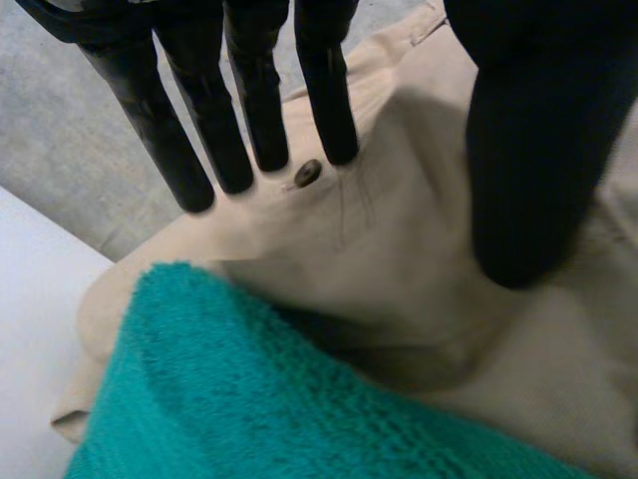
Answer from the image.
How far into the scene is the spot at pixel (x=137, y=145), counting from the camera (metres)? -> 0.479
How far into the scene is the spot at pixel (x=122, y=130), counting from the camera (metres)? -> 0.471
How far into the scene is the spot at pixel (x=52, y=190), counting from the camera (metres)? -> 0.463
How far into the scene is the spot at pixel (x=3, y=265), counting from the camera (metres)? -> 0.352
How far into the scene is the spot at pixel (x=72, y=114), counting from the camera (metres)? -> 0.451
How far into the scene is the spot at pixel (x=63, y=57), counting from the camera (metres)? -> 0.436
